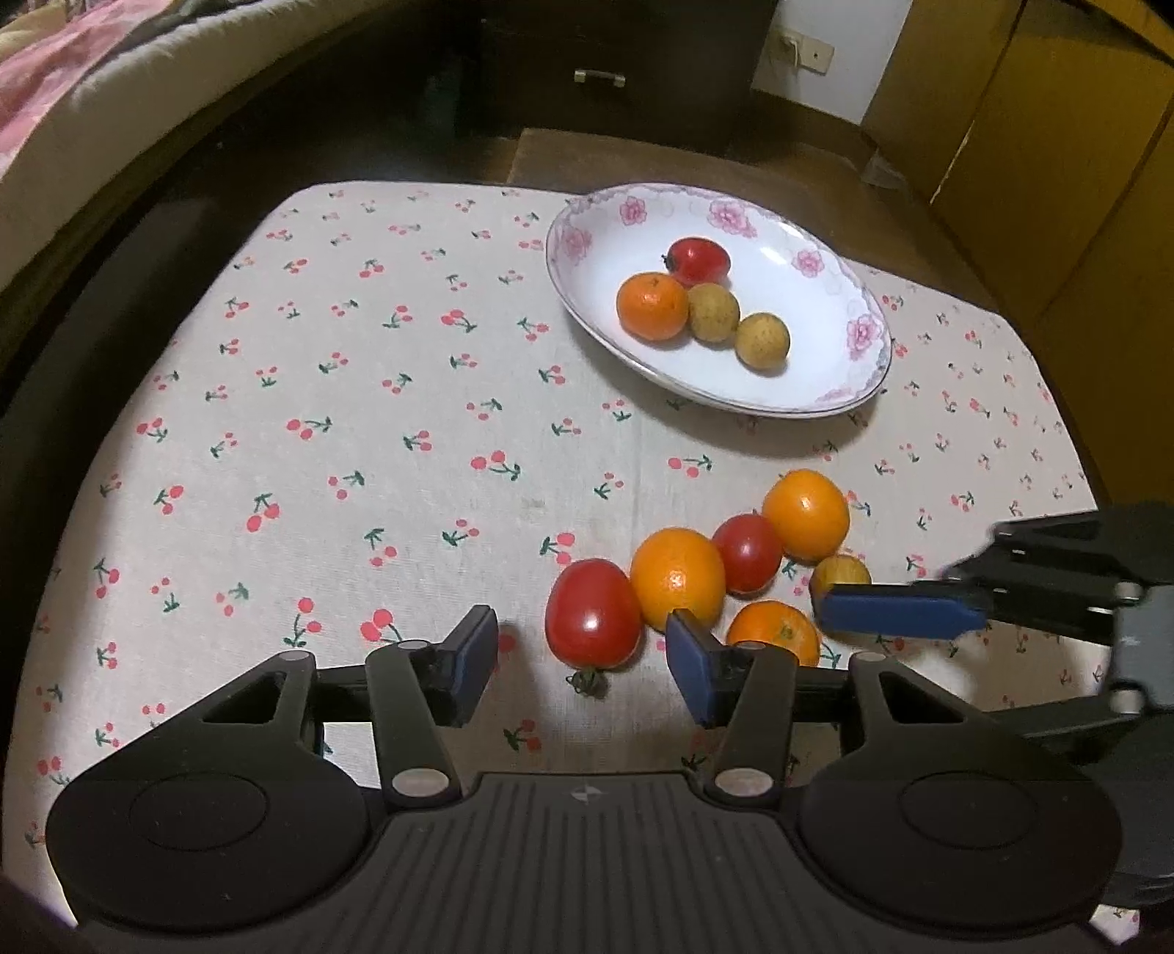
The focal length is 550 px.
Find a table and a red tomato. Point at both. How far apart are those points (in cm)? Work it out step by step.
Table: pixel (309, 441), depth ≈ 20.4 cm
Red tomato: pixel (593, 613), depth ≈ 16.3 cm
Difference across the image ≈ 12.9 cm
Depth difference = 20.4 - 16.3 = 4.1 cm
Straight-line distance = sqrt(difference across the image^2 + depth difference^2) = sqrt(12.9^2 + 4.1^2) = 13.5 cm
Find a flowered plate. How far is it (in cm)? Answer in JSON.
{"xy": [844, 397], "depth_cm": 22.6}
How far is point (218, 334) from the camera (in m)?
0.22
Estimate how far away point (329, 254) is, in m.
0.27
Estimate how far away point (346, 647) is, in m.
0.17
